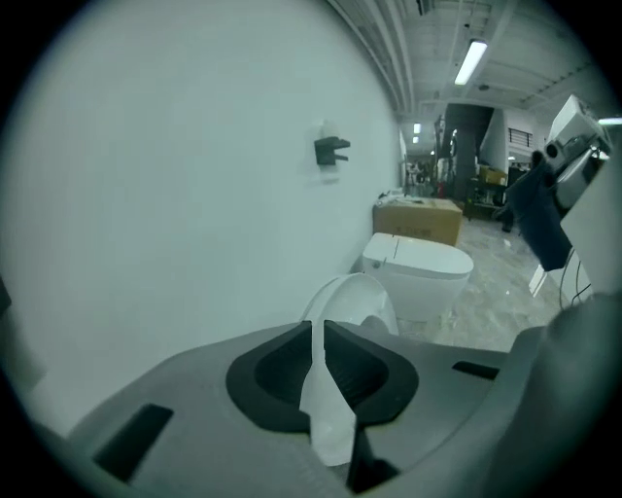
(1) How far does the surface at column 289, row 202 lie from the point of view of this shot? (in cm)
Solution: 48.0 centimetres
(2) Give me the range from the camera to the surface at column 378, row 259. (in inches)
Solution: 31.4 inches
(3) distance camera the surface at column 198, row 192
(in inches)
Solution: 10.1 inches
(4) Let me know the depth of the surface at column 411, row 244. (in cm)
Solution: 89.1 centimetres
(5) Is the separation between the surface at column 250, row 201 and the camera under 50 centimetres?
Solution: Yes
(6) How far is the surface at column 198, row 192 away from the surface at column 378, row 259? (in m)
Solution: 0.832 metres
